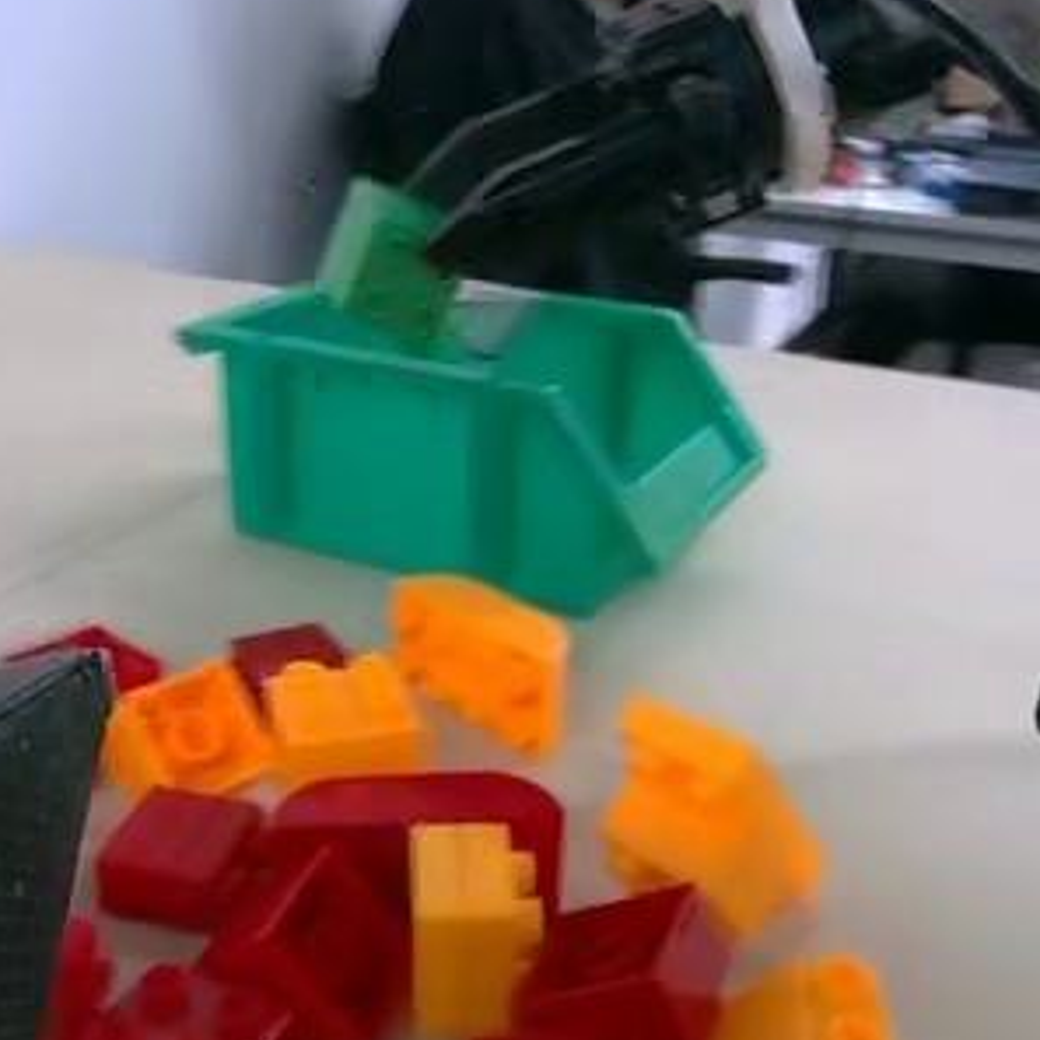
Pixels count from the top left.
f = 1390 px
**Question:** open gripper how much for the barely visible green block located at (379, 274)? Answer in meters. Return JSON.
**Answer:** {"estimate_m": 0.039}

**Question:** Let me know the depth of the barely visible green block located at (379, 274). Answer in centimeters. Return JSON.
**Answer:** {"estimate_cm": 39.9}

